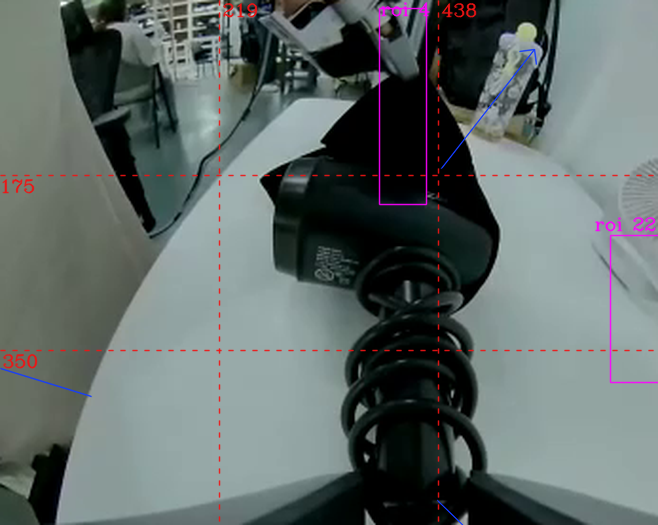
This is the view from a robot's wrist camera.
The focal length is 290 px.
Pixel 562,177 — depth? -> 0.485m
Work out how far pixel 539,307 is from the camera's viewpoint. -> 0.196m
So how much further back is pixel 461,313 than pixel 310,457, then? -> 0.070m
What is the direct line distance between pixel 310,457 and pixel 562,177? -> 0.679m
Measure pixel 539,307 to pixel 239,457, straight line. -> 0.243m
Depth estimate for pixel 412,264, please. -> 0.143m
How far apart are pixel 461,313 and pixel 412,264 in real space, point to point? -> 0.077m
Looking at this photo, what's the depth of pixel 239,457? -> 0.119m
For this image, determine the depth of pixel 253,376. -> 0.152m
